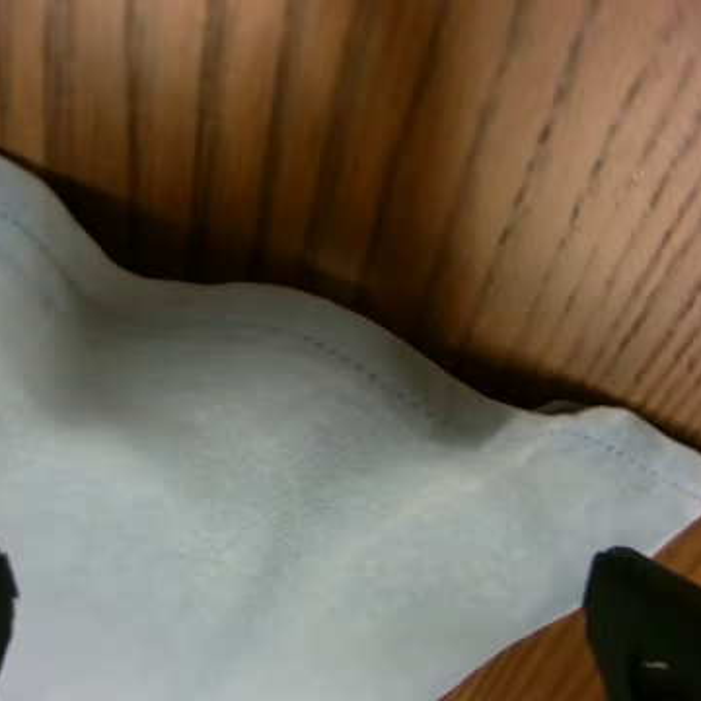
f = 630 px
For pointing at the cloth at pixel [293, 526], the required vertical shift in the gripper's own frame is down.
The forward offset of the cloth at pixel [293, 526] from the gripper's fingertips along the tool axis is 4.9 cm.
